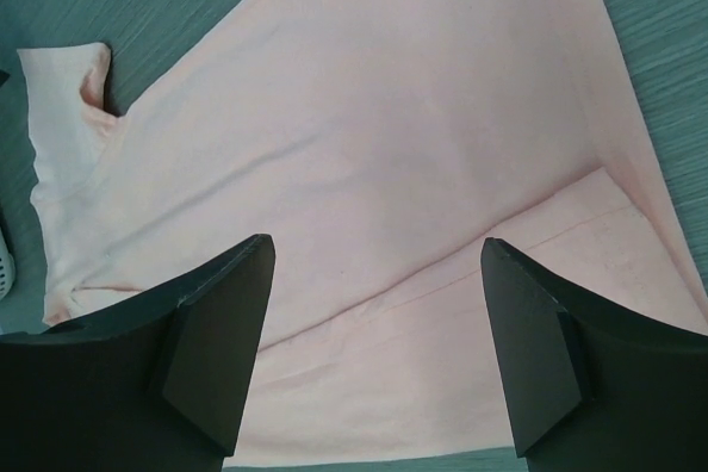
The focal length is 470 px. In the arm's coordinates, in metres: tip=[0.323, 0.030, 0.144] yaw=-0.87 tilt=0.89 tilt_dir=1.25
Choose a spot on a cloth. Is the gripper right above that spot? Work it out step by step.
Cloth: pixel (383, 107)
Where the gripper would land: (506, 193)
Gap right in the picture: about -0.079 m
Gap up in the picture: about 0.047 m
Picture right, in the arm's axes = (cos(yaw), sin(yaw)) = (cos(-0.87), sin(-0.87)) = (0.645, -0.764)
Picture up, in the arm's axes = (-sin(yaw), cos(yaw)) = (0.764, 0.645)
Move = gap right * picture right + gap up * picture up = -0.079 * (0.645, -0.764) + 0.047 * (0.764, 0.645) = (-0.015, 0.091) m
Target = tip + move = (0.323, 0.030) + (-0.015, 0.091) = (0.308, 0.121) m
Distance to move = sqrt((-0.015)^2 + 0.091^2) = 0.092 m
Lined up (within 0.02 m)? 0.092 >= 0.02, so no
